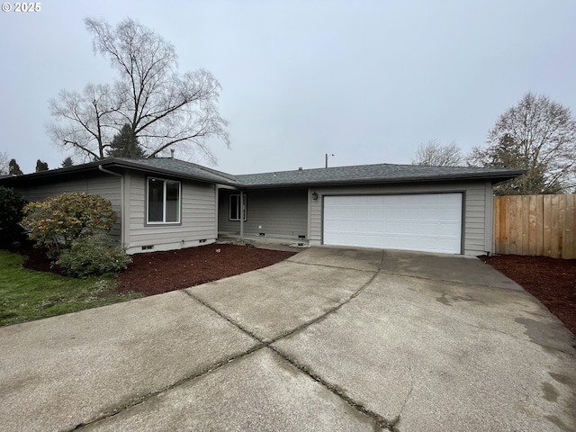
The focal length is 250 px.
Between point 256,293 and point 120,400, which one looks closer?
point 120,400

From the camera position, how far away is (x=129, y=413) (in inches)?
66.4

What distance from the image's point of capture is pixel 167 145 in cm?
2139

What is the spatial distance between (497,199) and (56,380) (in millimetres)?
10618

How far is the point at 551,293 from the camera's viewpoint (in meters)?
4.40

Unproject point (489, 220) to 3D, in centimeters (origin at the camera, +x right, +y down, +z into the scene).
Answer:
(605, 15, 742)

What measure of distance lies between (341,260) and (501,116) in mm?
16561

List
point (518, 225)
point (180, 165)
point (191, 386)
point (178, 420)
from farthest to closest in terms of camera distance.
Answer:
1. point (180, 165)
2. point (518, 225)
3. point (191, 386)
4. point (178, 420)

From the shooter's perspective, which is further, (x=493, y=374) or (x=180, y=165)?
(x=180, y=165)

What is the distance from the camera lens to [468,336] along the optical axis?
9.43 feet

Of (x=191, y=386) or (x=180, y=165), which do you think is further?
(x=180, y=165)

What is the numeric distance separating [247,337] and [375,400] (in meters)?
1.42

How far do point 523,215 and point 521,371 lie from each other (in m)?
7.54

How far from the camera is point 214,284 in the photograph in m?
4.61

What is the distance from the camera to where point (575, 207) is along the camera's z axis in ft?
22.7

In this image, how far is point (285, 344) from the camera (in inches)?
102

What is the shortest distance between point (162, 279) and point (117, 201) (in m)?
3.32

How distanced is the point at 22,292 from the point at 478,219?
11.0m

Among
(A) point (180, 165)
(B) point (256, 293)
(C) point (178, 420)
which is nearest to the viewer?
(C) point (178, 420)

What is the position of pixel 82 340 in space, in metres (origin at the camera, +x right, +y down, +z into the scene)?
(-2.20, 1.33, 2.63)

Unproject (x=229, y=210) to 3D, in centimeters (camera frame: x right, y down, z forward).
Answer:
(-315, -32, 1338)

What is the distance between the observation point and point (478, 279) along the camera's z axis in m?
5.20

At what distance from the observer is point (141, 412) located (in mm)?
1697
